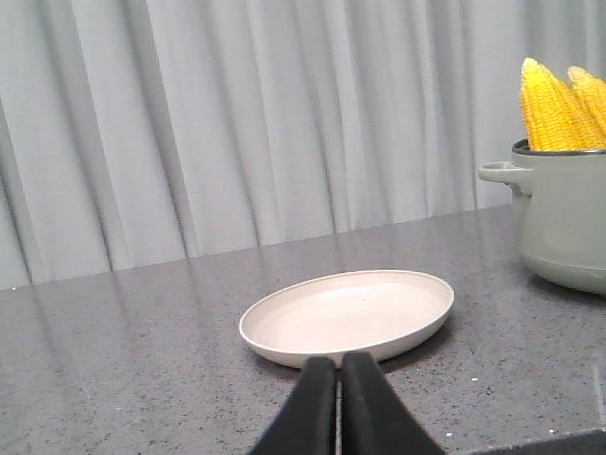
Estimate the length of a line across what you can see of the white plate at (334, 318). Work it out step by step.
Physical size ≈ 18.9 cm
Endpoints: (239, 329), (449, 306)
Apparent size = √((449 − 239)² + (329 − 306)²) = 211 px
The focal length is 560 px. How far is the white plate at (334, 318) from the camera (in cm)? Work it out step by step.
Depth = focal length × physical size / apparent size = 560 × 18.9 / 211 = 50.2 cm
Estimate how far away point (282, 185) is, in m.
0.924
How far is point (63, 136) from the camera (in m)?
0.893
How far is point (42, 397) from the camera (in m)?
0.501
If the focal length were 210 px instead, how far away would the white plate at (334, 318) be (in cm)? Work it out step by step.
Depth = focal length × physical size / apparent size = 210 × 18.9 / 211 = 18.8 cm
